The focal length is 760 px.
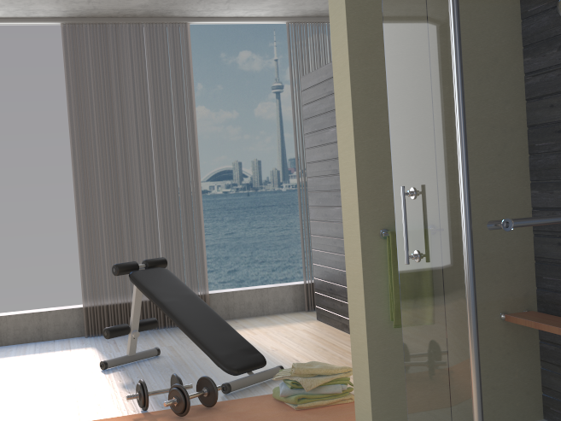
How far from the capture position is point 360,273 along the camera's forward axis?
11.0 ft

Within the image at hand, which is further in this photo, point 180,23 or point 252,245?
point 252,245

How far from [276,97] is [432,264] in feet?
112

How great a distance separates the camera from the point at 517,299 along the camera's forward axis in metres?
2.60

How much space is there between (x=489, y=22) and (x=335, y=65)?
1027mm

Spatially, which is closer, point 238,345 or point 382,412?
point 382,412

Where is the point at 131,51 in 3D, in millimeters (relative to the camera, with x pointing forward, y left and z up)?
(6713, 1317, 1408)

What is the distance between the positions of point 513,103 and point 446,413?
3.72 ft

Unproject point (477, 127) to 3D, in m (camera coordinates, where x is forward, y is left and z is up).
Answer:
(2.55, -0.66, 0.28)

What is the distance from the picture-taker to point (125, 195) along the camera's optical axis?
670cm

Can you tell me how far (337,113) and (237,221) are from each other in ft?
111

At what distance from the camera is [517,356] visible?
2.60 meters

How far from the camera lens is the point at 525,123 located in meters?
2.60

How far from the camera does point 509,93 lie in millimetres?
2581

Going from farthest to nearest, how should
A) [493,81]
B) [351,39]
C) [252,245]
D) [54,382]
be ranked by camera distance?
[252,245], [54,382], [351,39], [493,81]

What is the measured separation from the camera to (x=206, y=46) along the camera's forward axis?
37.2 meters

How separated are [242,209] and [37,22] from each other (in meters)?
30.8

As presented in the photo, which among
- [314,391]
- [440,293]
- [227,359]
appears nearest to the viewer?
[440,293]

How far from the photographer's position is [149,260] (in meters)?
5.33

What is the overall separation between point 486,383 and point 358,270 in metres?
0.95

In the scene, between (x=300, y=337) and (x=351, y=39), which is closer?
(x=351, y=39)

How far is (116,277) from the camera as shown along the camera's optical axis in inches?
262

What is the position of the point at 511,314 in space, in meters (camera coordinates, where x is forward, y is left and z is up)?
(2.59, -0.79, -0.36)
